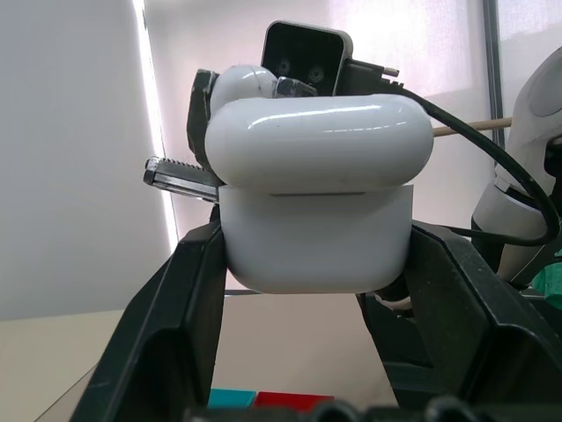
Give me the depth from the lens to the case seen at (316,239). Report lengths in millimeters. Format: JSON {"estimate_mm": 87}
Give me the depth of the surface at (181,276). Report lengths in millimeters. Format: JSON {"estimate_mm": 69}
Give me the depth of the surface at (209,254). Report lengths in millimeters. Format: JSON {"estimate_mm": 79}
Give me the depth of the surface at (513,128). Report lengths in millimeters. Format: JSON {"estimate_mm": 252}
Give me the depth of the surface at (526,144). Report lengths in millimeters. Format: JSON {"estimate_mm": 238}
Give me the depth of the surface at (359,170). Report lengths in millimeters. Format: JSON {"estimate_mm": 72}
